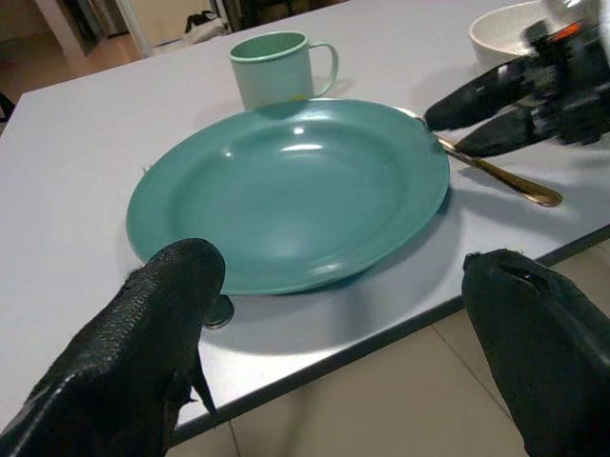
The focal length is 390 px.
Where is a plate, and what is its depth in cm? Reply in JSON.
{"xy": [285, 190], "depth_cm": 31.9}
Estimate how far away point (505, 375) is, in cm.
7.9
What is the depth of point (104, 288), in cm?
27.8
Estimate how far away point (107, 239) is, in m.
0.318
